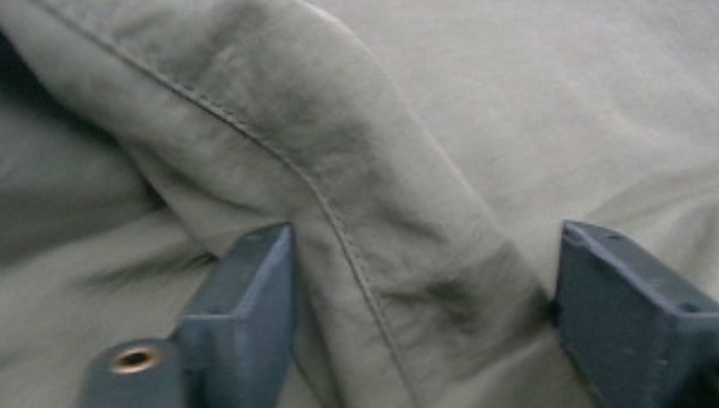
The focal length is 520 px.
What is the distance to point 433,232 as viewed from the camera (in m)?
0.094

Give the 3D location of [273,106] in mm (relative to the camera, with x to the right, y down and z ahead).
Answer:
(-15, -17, 92)

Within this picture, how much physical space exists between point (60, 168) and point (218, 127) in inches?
1.12

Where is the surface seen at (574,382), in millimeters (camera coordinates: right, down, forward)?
(42, 35, 98)

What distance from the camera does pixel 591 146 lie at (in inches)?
6.11

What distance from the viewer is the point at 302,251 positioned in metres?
0.097

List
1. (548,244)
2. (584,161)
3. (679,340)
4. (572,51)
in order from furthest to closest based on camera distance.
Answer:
1. (572,51)
2. (584,161)
3. (548,244)
4. (679,340)

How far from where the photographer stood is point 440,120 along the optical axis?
140 mm

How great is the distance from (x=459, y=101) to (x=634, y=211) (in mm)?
62

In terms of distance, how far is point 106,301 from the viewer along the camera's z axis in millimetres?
90

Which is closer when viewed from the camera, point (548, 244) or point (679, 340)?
point (679, 340)

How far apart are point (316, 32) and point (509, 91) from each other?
0.276 ft

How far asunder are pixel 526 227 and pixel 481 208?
0.034 metres

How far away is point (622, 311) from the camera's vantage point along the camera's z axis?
0.078m

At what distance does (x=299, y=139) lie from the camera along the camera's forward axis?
3.67 inches

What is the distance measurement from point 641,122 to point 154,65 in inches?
5.91

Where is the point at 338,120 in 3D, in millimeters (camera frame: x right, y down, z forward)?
(-4, -15, 92)

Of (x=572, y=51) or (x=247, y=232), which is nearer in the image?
(x=247, y=232)

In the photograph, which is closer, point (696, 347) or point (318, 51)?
point (696, 347)

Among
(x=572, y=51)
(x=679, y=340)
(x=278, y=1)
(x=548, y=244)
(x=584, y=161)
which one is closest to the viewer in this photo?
(x=679, y=340)

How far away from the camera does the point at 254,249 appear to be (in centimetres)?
8.7

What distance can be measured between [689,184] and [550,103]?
0.174ft

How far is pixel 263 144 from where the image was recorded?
0.308 ft
